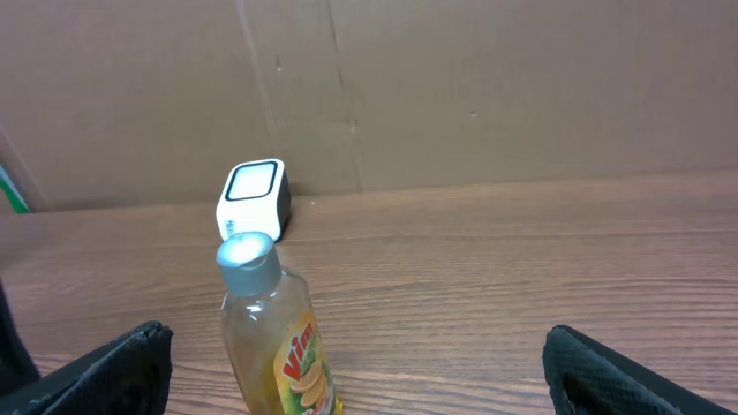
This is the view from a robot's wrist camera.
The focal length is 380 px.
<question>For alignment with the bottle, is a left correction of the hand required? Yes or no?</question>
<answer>yes</answer>
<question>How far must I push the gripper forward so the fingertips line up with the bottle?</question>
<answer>86 millimetres</answer>
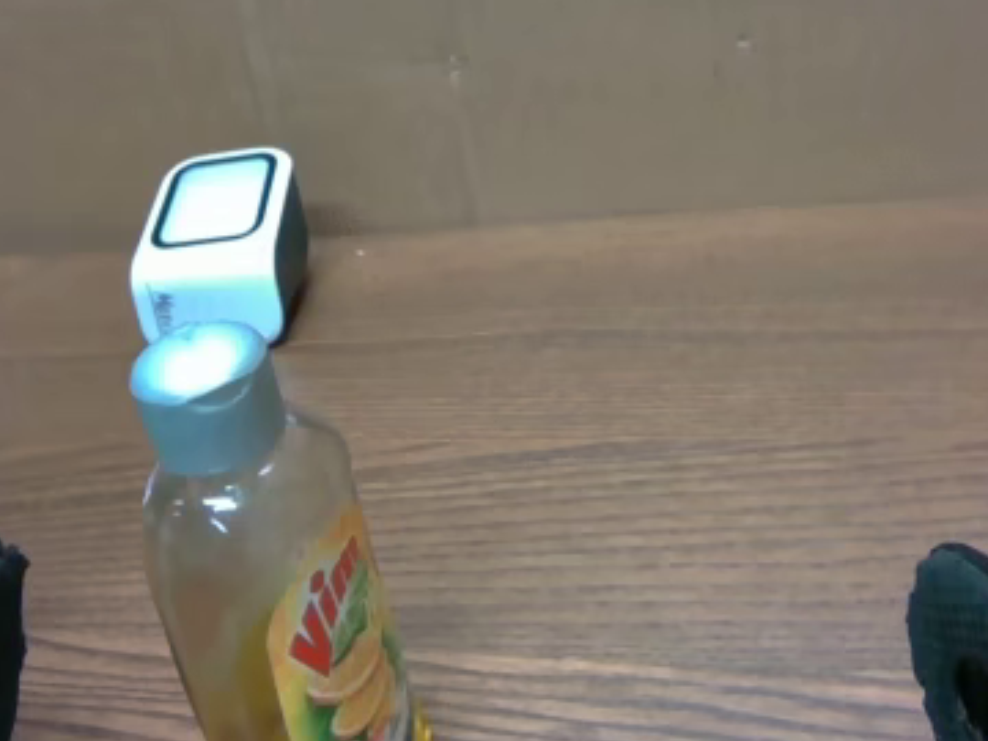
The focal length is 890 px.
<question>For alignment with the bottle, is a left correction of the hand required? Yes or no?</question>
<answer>yes</answer>
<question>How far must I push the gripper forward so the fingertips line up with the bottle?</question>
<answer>83 millimetres</answer>
